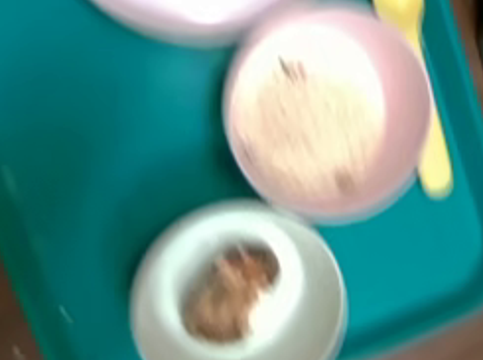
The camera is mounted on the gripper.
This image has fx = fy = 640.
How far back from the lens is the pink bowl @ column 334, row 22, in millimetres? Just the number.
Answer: 367
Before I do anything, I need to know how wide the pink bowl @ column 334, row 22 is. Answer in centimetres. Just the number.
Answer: 12.1
